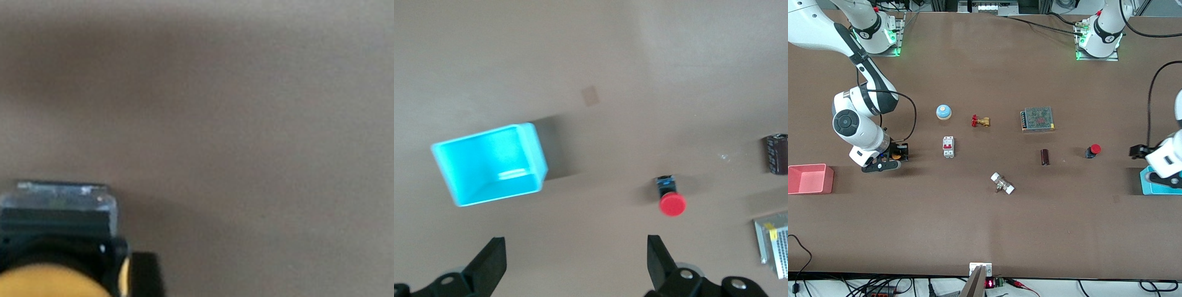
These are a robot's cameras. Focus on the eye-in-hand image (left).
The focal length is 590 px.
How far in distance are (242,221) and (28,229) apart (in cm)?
7.5

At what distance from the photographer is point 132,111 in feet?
0.637

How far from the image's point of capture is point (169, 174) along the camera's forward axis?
201 millimetres

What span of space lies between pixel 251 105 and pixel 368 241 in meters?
0.062

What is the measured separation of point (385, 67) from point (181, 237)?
0.087 meters

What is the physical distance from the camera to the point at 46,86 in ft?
0.618

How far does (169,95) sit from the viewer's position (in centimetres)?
19.4

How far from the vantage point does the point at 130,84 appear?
19.1 cm

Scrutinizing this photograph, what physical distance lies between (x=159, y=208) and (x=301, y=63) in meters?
0.067

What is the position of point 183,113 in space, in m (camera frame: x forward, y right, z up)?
(0.196, -0.005, 0.012)

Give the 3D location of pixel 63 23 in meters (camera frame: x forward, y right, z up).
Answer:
(0.183, -0.043, 0.040)

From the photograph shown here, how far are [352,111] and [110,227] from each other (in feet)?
0.288

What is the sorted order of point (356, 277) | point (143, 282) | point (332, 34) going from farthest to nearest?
1. point (356, 277)
2. point (332, 34)
3. point (143, 282)

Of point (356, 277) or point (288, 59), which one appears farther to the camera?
point (356, 277)

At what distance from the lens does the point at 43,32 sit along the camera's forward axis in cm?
18.3

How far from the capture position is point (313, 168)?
206mm

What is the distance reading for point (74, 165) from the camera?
0.197m

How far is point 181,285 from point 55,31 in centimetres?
9.8

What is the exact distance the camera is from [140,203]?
0.666ft

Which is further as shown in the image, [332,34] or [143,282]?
[332,34]

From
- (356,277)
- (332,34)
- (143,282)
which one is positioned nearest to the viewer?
(143,282)

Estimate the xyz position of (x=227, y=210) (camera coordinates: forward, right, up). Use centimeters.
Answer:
(20.7, 0.9, -2.0)
